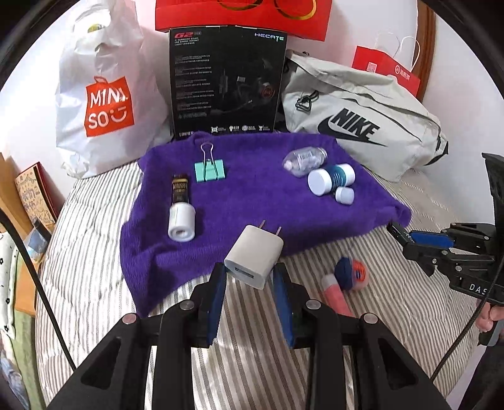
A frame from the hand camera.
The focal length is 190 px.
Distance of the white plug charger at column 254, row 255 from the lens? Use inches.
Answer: Roughly 4.1 inches
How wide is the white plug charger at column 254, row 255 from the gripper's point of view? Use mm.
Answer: Roughly 25 millimeters
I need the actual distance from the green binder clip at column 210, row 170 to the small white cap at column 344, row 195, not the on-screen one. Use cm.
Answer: Roughly 19.0 centimeters
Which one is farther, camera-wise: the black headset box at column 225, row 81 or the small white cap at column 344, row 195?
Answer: The black headset box
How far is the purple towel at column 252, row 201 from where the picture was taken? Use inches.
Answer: Roughly 9.7 inches
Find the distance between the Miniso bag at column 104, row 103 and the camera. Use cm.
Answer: Roughly 17.9 centimeters
